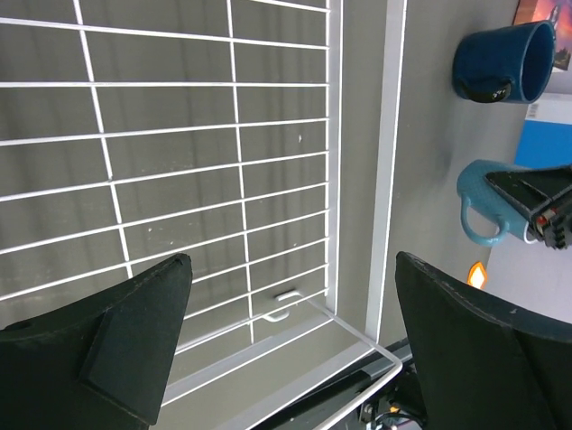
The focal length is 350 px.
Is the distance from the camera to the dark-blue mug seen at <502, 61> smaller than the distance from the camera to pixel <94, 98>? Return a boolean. false
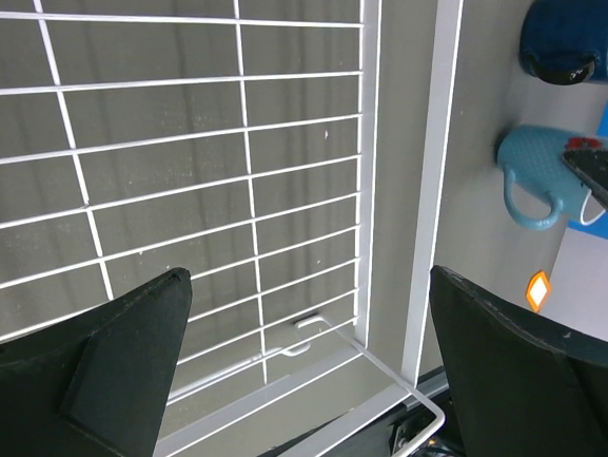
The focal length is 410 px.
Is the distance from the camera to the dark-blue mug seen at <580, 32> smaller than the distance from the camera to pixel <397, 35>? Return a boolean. false
